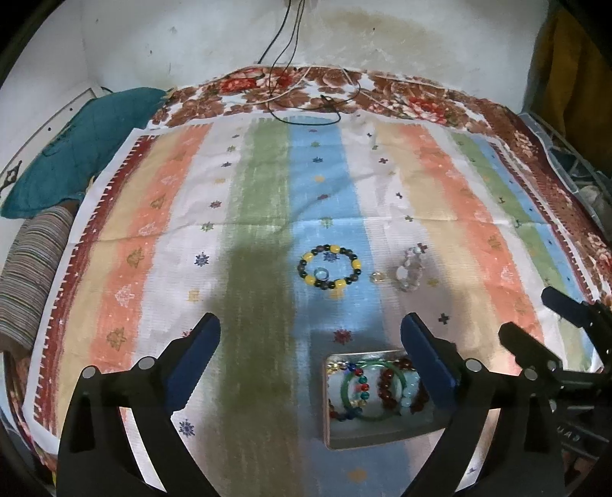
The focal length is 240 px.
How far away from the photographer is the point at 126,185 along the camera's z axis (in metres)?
0.417

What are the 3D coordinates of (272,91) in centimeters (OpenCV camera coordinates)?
(-12.5, -54.0, 65.2)

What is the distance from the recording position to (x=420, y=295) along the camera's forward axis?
296 millimetres

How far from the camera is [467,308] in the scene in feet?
0.927

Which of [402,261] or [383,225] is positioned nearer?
[402,261]

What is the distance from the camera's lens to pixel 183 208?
373mm

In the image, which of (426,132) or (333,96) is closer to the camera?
(426,132)

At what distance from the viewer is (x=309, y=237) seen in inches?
13.70

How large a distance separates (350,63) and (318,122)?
42.6 cm

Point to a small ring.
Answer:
(320, 272)

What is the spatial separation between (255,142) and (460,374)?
0.555 m

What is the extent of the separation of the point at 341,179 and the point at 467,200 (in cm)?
28.1

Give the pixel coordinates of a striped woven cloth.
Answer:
(268, 214)

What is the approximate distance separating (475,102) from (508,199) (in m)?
0.622

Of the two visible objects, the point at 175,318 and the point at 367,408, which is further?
the point at 175,318

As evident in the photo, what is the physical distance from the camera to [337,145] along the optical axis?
1.615 ft

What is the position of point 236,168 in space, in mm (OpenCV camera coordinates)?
(-149, -170, 438)

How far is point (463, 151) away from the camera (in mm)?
544

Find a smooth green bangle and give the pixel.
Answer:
[348,386]

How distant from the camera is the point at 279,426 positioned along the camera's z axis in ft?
0.651
